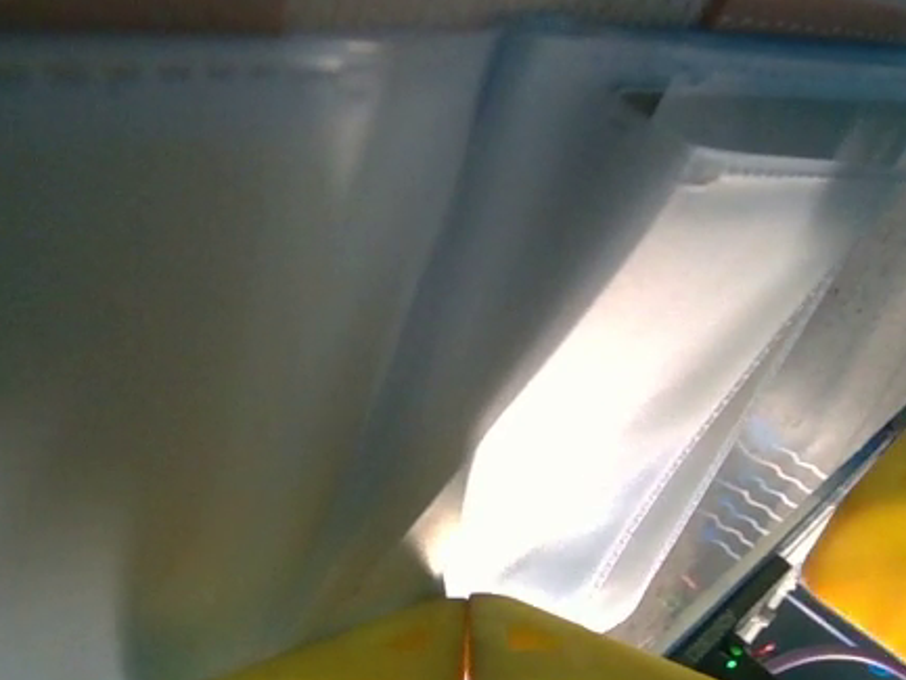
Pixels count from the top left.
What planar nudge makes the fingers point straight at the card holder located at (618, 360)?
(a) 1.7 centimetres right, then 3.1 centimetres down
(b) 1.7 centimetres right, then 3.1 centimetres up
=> (b)
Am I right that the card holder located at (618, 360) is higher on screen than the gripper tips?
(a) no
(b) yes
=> (b)
